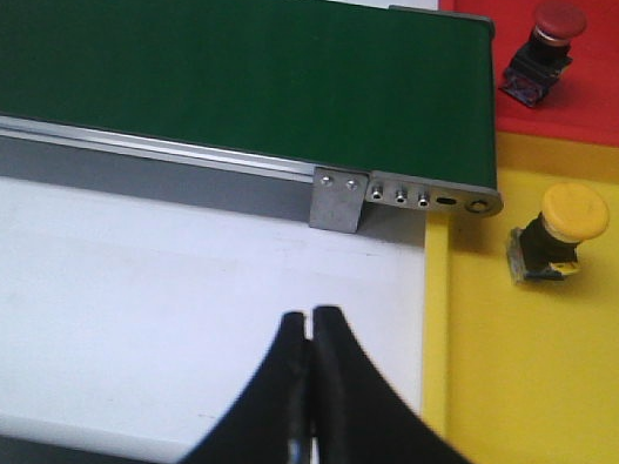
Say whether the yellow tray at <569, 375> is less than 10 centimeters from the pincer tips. no
